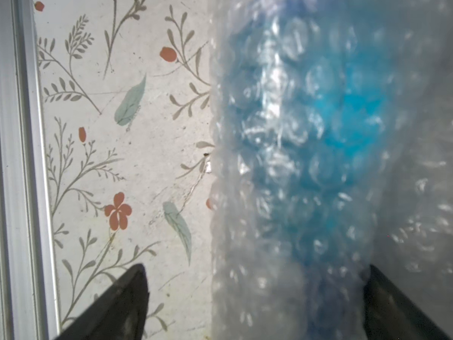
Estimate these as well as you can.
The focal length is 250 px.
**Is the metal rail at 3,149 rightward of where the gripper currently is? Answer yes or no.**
no

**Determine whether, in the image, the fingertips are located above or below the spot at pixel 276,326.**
above

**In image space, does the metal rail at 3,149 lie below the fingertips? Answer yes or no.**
no

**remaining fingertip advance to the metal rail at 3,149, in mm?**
84 mm

